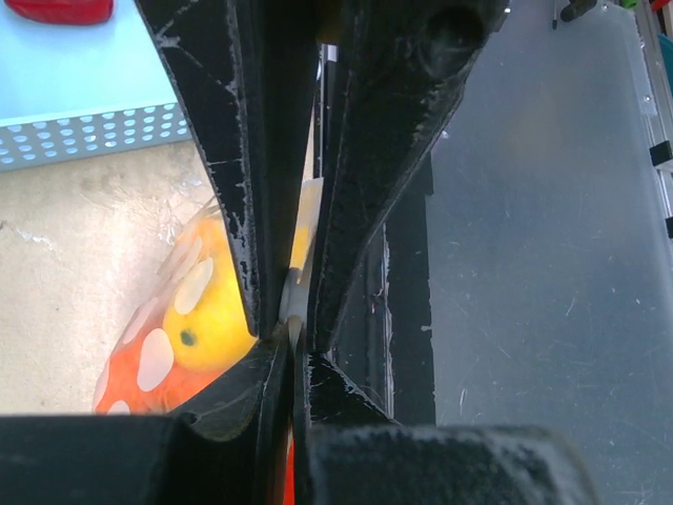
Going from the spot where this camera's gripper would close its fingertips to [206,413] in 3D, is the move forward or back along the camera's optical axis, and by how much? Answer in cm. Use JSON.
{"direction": "back", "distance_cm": 7.4}

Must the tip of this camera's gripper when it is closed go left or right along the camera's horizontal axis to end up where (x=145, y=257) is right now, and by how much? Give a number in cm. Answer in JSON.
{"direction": "left", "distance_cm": 14.6}

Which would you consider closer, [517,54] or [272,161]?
[272,161]

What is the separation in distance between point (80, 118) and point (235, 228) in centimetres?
27.6

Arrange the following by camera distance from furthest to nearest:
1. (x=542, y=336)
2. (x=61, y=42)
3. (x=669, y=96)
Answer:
(x=669, y=96)
(x=542, y=336)
(x=61, y=42)

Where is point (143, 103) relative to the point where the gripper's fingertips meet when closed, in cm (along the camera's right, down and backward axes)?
(-12.7, -13.3, -17.5)

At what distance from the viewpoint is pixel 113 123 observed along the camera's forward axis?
33.2cm

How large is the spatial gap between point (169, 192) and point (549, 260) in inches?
16.82

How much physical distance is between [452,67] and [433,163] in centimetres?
46.3

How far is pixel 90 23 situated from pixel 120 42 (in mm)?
27

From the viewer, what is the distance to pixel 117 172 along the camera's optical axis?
0.380 m

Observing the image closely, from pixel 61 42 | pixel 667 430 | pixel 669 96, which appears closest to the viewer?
pixel 61 42

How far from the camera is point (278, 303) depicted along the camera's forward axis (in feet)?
0.387

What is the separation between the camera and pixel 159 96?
0.412 m

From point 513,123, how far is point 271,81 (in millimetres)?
570

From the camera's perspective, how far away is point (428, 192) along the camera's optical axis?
0.497m

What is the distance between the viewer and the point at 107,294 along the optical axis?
1.154 feet

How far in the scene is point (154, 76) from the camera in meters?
0.416

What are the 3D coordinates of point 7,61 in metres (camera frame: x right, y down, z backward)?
(-0.276, -0.160, -0.367)

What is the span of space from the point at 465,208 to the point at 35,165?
417 millimetres

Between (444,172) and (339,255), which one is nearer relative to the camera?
(339,255)

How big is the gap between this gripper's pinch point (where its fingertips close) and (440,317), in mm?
335

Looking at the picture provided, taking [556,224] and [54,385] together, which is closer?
[54,385]

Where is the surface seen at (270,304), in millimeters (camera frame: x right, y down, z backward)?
(-16, 13, -111)

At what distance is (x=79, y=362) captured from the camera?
1.086ft

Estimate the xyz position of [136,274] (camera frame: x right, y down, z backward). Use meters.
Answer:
(-0.164, 0.018, -0.364)

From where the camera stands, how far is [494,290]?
0.496 meters
